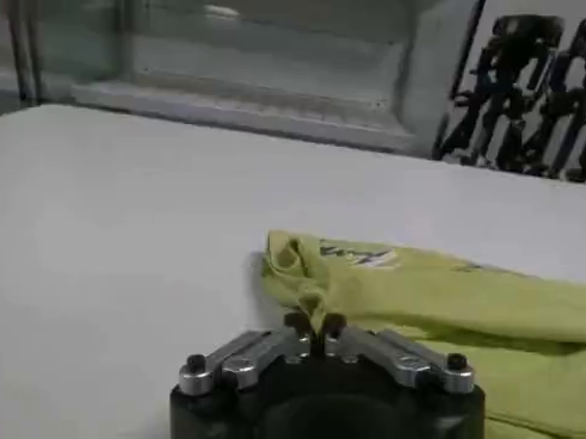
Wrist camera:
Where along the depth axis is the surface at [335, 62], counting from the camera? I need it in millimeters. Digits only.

1297

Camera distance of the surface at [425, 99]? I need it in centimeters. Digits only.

102.3

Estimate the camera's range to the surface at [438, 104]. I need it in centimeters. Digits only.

92.2

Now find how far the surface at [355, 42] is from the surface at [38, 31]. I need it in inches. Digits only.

34.5

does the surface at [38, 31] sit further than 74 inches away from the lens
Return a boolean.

false

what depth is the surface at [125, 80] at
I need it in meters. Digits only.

1.165

